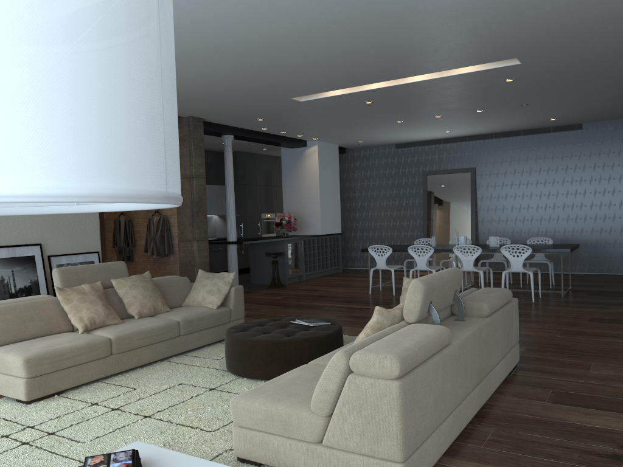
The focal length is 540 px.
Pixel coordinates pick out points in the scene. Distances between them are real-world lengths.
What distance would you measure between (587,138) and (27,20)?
1170 centimetres

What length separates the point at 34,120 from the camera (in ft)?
2.01

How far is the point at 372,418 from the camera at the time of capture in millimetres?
2460

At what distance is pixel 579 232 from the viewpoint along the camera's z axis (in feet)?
35.5

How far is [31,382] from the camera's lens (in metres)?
4.00

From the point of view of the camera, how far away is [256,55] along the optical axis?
18.0 ft

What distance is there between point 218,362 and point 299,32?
3095mm

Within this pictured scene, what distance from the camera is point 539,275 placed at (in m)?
8.05

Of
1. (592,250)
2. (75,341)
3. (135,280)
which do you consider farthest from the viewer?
(592,250)

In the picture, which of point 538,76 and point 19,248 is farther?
point 538,76

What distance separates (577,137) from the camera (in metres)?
10.8

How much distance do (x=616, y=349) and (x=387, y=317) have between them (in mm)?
3064

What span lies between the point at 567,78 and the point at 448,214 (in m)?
5.40

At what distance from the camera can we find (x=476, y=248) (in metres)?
8.04

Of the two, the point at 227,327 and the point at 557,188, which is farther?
the point at 557,188

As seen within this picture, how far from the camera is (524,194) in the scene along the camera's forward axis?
11327 millimetres

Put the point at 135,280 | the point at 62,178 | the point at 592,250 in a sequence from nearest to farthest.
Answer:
the point at 62,178, the point at 135,280, the point at 592,250

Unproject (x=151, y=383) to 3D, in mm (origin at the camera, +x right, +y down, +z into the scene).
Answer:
(-1302, 1228, 4400)

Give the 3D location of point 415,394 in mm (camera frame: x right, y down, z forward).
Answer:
(488, 753, 2525)

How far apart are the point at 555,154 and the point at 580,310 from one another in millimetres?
5009

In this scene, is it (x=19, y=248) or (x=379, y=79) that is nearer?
(x=19, y=248)

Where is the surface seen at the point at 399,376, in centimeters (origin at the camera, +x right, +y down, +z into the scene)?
(39, 63, 240)

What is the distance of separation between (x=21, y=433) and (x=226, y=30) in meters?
3.50
